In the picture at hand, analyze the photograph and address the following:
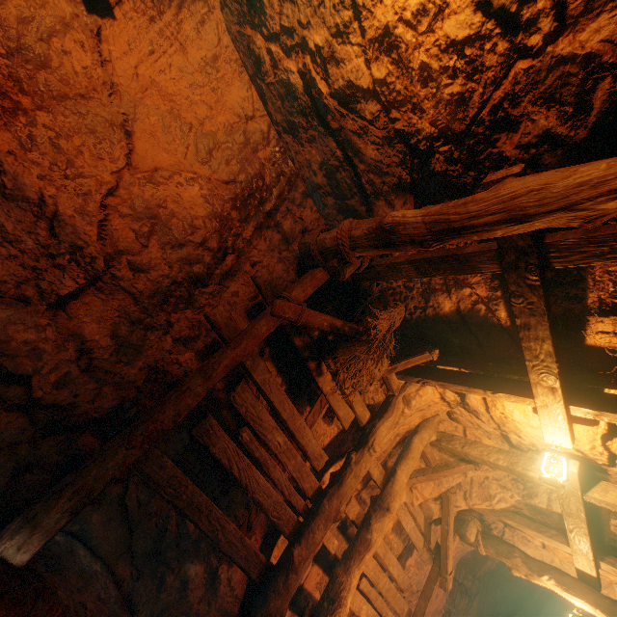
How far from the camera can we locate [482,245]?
3.13 meters

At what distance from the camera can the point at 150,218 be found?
3156 mm

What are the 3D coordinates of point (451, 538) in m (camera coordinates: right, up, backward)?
(2.74, -4.41, -5.91)

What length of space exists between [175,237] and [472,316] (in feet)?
12.3

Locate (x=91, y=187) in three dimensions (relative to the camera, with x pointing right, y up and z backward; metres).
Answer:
(-1.98, 1.10, -2.81)

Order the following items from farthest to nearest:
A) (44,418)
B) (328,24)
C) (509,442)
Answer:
(509,442)
(328,24)
(44,418)

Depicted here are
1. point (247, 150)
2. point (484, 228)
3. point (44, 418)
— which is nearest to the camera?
point (484, 228)

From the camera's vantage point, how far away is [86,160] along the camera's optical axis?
2.85m

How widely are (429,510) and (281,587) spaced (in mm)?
4010

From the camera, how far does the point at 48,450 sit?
2.60 m

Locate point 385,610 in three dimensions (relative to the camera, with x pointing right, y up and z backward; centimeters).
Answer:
(131, -515, -526)

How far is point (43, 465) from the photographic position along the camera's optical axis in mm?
2568

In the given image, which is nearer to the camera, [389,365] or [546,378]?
[546,378]

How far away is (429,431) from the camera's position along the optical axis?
5578 mm

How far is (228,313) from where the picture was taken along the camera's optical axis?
3330mm

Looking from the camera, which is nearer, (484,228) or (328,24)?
(484,228)

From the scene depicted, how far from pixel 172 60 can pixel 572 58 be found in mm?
3770

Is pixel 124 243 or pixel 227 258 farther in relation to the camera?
pixel 227 258

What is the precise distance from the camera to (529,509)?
5.64 m

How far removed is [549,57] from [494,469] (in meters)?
5.91

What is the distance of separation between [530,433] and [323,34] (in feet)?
18.4

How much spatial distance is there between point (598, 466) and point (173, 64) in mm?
7401

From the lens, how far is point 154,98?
338 centimetres
